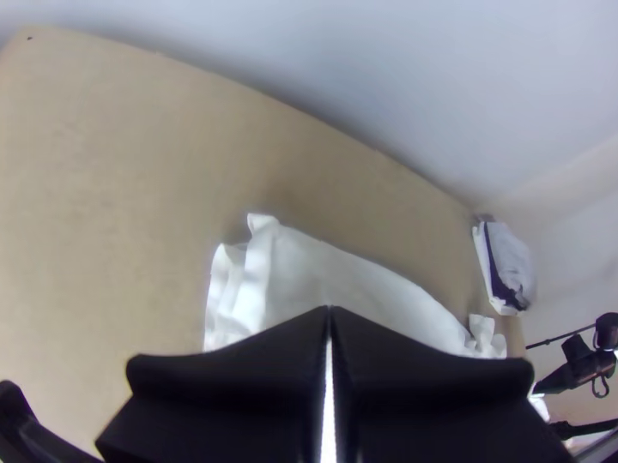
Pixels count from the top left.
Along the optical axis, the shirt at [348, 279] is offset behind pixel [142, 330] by 124 mm.
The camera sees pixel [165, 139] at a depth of 224 mm.
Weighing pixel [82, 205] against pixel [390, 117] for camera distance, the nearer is pixel [82, 205].
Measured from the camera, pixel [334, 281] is 270 mm away.
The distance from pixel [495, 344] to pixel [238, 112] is 552 mm.
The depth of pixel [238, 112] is 295 mm.
